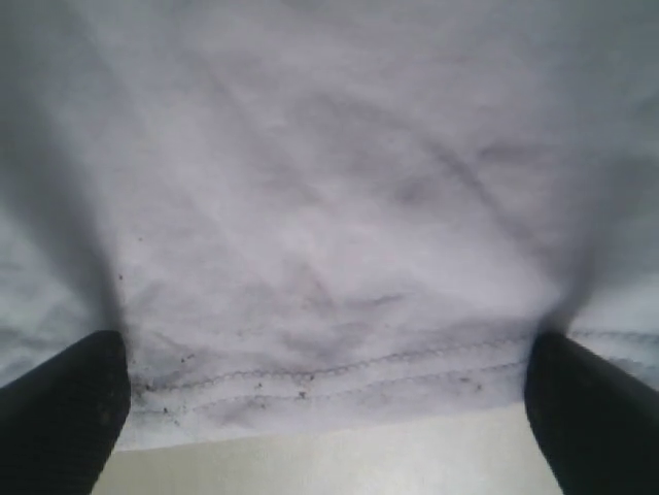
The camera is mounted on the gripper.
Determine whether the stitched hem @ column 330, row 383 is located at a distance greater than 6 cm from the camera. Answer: yep
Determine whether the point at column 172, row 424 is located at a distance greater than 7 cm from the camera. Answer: yep
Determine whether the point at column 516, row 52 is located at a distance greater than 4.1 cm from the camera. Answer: yep
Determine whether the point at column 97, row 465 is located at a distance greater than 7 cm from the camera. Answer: yep
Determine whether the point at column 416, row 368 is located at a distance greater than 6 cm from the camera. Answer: yep
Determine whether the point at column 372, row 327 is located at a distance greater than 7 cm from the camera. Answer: yep
